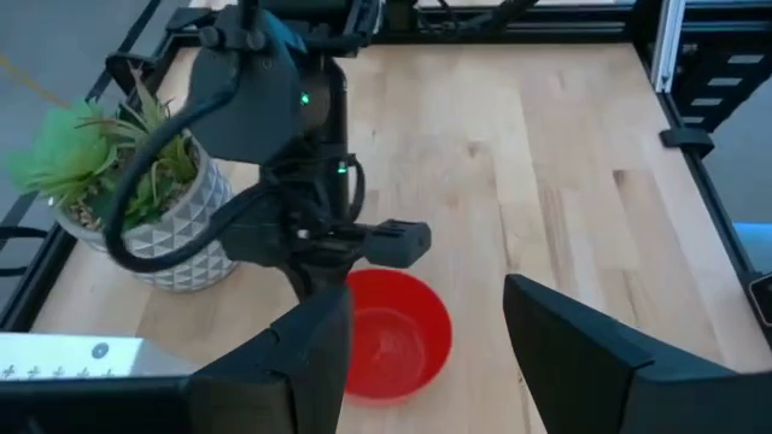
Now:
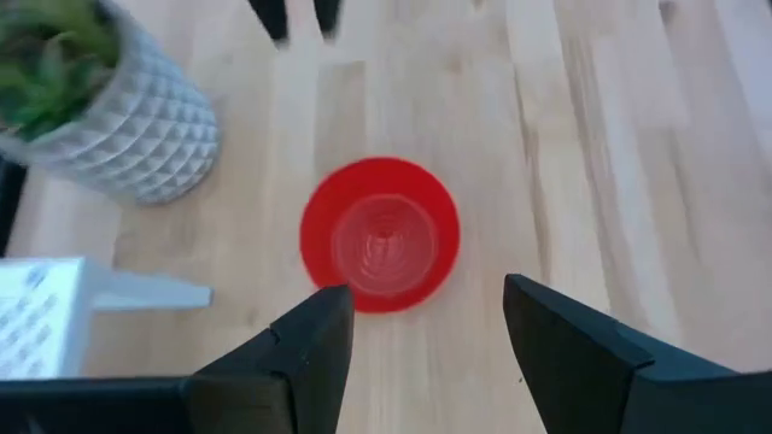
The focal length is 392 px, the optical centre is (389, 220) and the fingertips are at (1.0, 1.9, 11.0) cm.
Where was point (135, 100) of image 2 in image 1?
[198, 210]
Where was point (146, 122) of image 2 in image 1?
[200, 227]
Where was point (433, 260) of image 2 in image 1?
[422, 368]
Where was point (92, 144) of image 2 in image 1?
[156, 241]
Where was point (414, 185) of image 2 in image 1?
[411, 299]
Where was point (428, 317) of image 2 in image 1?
[417, 418]
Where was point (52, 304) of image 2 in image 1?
[110, 375]
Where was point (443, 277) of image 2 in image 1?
[431, 377]
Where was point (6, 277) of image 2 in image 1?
[75, 348]
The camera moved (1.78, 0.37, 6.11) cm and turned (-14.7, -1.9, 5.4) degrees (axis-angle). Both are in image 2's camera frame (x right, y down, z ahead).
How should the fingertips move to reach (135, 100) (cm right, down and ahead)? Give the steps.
In image 1: (198, 210)
Lens distortion: small
Corrected for the turn = (198, 210) rotated by (14.7, 1.9, -5.4) degrees = (203, 126)
Parallax in x = 203 - 135 = 68 px
Pixels from centre = 203 - 389 = -186 px
Depth = (focal length × move right - pixels from centre × move ahead) / parallax = (392 × 1.78 - (-186) × 6.11) / 68 = (697.76 - (-1136.46)) / 68 = 1834.22 / 68 = 27.0 cm
Right of the camera ≈ -17.7 cm
Down from the camera ≈ -8.4 cm
Offset = (right, down, depth) - fingertips = (-17.7, -8.4, 27.0) - (1.0, 1.9, 11.0) = (-18.7, -10.3, 16.0) cm
Is that point where the fingertips would close? no
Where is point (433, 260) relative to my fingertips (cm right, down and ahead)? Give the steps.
In image 1: (422, 368)
Lens distortion: small
Corrected for the turn = (422, 368) rotated by (14.7, 1.9, -5.4) degrees = (441, 257)
Parallax in x = 441 - 433 = 8 px, too small to triangulate
Estimated depth ≈ 31.3 cm
Right of the camera = (x - centre x) × depth / focal length = (433 - 389) × 31.3 / 392 = 3.5 cm
Down from the camera = (y - centre y) × depth / focal length = (260 - 220) × 31.3 / 392 = 3.2 cm
Offset = (right, down, depth) - fingertips = (3.5, 3.2, 31.3) - (1.0, 1.9, 11.0) = (2.5, 1.3, 20.3) cm
Is that point where the fingertips would close? no
